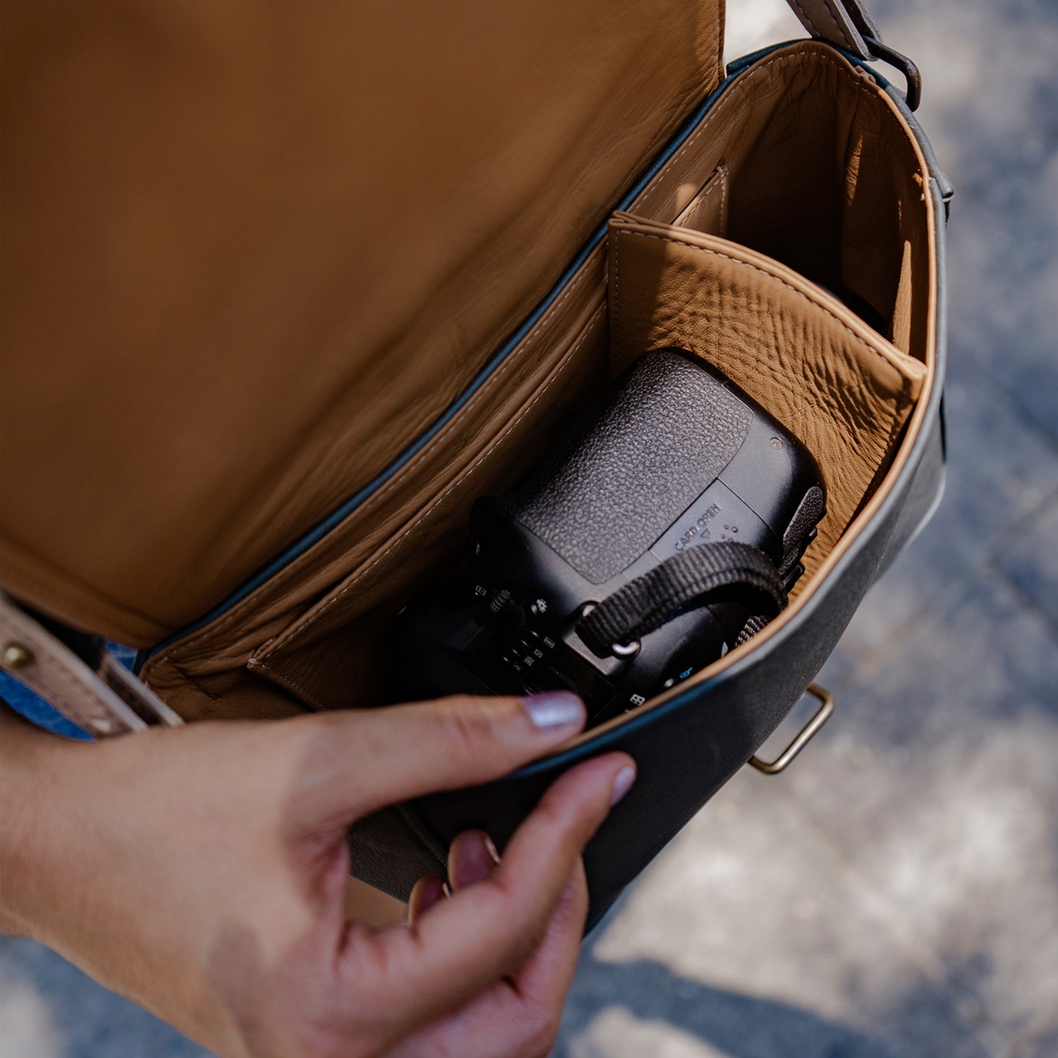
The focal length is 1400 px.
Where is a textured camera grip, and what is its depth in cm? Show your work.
Position in the image: (632, 463)
Opposite edges: (549, 544), (716, 381)
Apparent size = √((716 - 549)² + (544 - 381)²) = 233 px
Real size ≈ 6.2 cm
Distance = focal length × real size / apparent size = 1400 × 6.2 / 233 = 37.3 cm
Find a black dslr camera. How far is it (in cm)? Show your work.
Position in the image: (621, 549)
Opposite edges: (389, 698), (789, 435)
Apparent size = √((789 - 389)² + (698 - 435)²) = 479 px
Real size ≈ 12.5 cm
Distance = focal length × real size / apparent size = 1400 × 12.5 / 479 = 36.5 cm
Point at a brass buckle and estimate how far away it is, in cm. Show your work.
Position in the image: (801, 735)
Opposite edges: (766, 775), (831, 694)
Apparent size = √((831 - 766)² + (775 - 694)²) = 104 px
Real size ≈ 3.0 cm
Distance = focal length × real size / apparent size = 1400 × 3.0 / 104 = 40.4 cm
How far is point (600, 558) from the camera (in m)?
0.357
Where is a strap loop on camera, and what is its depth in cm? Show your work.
Position in the image: (682, 592)
Opposite edges: (578, 629), (772, 563)
Apparent size = √((772 - 578)² + (629 - 563)²) = 205 px
Real size ≈ 4.8 cm
Distance = focal length × real size / apparent size = 1400 × 4.8 / 205 = 32.8 cm
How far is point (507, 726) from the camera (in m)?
0.311
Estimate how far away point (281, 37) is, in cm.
30.0
